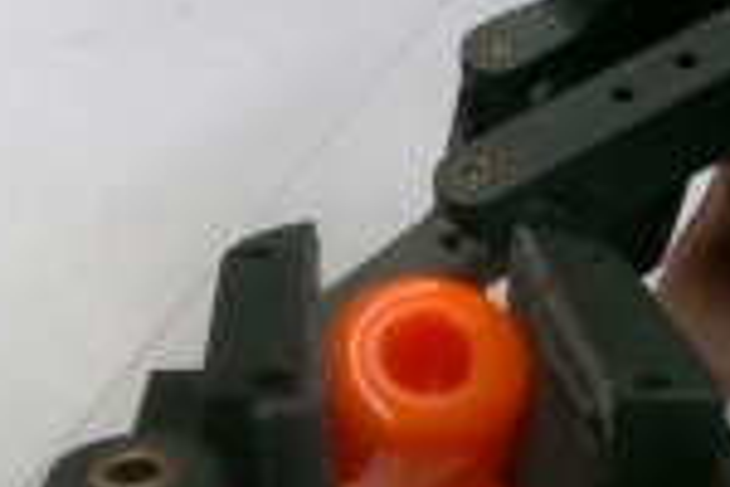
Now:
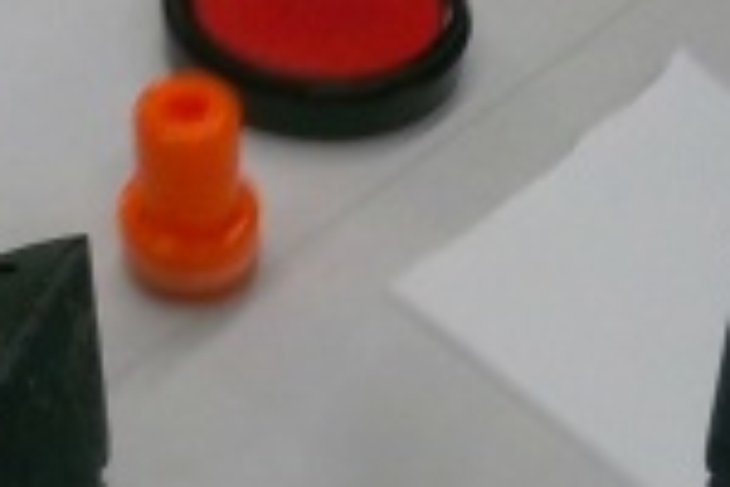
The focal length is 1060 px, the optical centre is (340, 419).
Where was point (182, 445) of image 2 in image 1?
out of view
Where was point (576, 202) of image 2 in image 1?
out of view
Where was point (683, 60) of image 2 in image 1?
hidden
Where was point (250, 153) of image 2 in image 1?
out of view
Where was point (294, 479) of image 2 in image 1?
out of view
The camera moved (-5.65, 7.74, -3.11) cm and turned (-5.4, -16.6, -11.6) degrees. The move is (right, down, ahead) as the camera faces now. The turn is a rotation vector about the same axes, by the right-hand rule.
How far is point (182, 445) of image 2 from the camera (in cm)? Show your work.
Same point in image 1: out of view, so can't triangulate
Depth by eye ≈ 17.9 cm
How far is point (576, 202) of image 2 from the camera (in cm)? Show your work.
Same point in image 1: out of view, so can't triangulate
Depth by eye ≈ 22.2 cm
